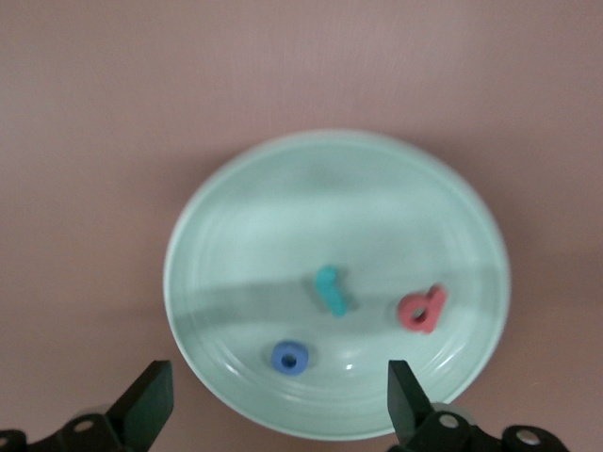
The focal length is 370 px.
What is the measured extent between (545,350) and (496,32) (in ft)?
0.66

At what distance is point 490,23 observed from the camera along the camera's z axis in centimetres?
18.7

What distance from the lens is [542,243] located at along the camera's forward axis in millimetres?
221

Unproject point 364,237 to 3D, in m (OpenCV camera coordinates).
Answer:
(0.036, 0.005, 0.218)

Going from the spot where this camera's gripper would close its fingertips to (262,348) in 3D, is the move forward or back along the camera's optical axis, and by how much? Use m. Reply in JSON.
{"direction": "forward", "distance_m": 0.079}

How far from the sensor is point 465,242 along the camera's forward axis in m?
0.20

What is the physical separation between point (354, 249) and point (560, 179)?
125 mm

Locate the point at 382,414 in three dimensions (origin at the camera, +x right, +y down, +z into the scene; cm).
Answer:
(5.1, 12.0, 23.7)

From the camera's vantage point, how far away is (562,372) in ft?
0.81

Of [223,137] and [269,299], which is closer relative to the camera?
[223,137]

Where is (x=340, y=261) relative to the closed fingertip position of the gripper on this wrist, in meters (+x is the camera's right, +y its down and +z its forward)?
(0.032, -0.043, 0.059)

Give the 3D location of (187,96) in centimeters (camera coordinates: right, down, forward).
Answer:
(-6.6, -7.6, 20.6)

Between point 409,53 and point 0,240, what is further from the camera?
point 0,240

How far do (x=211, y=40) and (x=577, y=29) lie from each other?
0.19 meters

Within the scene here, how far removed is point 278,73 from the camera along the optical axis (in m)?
0.20

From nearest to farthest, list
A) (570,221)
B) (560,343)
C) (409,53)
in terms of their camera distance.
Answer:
1. (409,53)
2. (570,221)
3. (560,343)

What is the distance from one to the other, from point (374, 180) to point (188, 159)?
0.11 m

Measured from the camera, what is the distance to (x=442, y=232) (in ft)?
0.68

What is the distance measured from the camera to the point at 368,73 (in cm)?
19.8

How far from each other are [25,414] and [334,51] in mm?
347

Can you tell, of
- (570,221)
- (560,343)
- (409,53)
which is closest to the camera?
(409,53)

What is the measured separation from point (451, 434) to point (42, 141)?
25.6cm

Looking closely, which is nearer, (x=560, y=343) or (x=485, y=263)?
(x=485, y=263)

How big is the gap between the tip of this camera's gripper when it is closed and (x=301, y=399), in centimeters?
9.7

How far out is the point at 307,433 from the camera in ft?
0.79

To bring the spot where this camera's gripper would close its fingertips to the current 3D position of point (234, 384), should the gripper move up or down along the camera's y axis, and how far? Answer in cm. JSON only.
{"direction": "down", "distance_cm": 3.9}

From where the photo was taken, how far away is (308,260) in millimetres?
225
